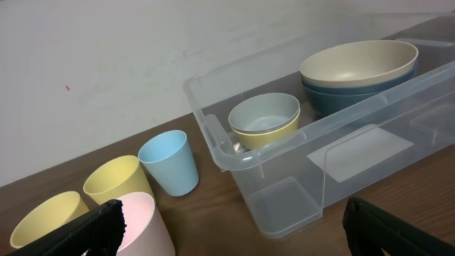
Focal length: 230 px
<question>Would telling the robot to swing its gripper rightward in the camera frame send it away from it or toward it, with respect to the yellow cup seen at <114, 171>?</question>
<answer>away from it</answer>
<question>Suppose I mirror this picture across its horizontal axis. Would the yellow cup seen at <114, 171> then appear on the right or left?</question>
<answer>left</answer>
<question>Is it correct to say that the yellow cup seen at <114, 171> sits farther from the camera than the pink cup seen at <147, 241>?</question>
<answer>yes</answer>
